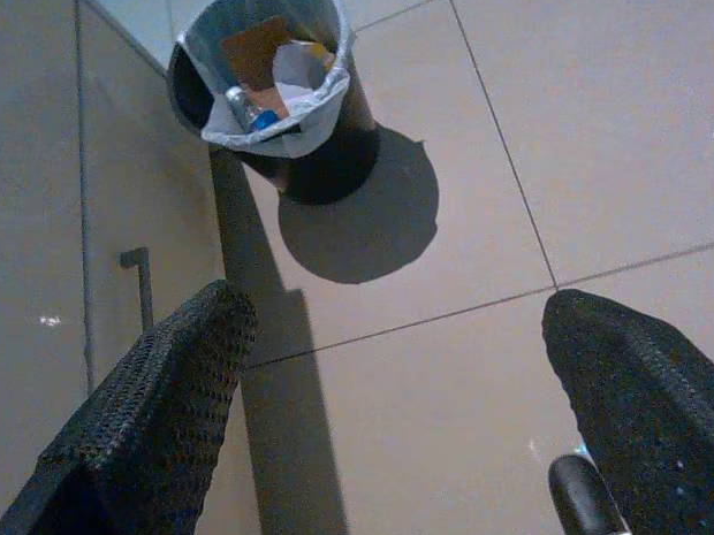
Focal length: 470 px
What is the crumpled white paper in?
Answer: The lined bin
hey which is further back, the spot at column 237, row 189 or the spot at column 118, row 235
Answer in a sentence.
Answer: I'd go with the spot at column 237, row 189.
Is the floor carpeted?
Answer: No
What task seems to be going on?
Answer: Possibly putting away trash
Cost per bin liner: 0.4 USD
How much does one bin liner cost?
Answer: 0.4 USD
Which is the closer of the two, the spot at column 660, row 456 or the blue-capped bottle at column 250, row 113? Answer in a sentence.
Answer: I'd say the spot at column 660, row 456.
